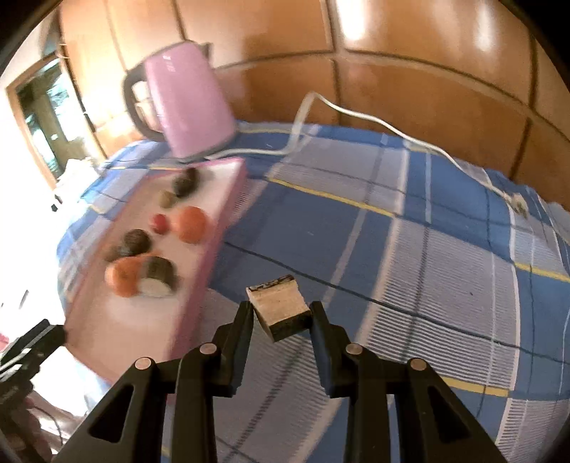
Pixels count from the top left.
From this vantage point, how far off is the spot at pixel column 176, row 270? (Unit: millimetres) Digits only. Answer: 211
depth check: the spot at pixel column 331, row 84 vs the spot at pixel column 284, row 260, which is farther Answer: spot at pixel column 331, row 84
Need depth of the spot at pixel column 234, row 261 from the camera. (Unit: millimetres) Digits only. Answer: 212
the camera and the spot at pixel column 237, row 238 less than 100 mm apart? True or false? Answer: false
